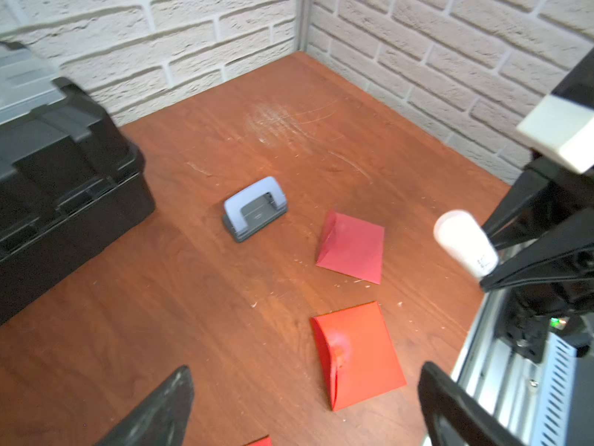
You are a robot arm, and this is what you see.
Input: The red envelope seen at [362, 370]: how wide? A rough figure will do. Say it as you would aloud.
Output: Eleven centimetres.
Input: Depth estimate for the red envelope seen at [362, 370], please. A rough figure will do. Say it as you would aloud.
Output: Thirty-four centimetres.
